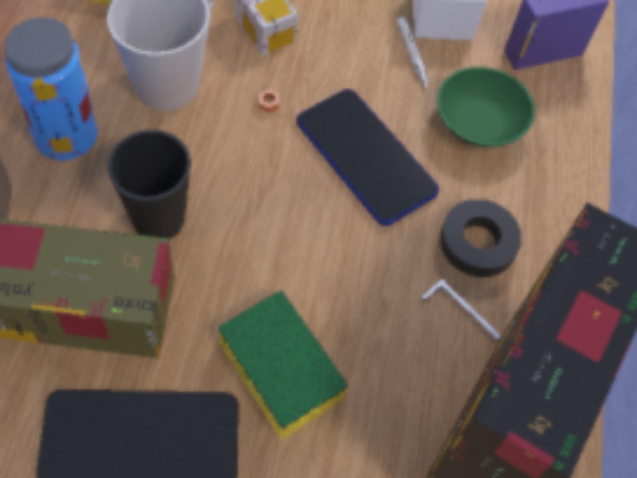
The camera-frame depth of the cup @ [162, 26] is 82.9 cm.
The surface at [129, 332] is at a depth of 68.1 cm.
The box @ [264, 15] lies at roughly 84.8 cm from the camera.
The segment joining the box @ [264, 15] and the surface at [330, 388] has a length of 37.0 cm.
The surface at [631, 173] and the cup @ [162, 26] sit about 105.5 cm from each other.
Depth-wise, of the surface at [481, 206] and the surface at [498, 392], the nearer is the surface at [498, 392].
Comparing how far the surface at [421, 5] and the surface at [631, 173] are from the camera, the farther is the surface at [631, 173].
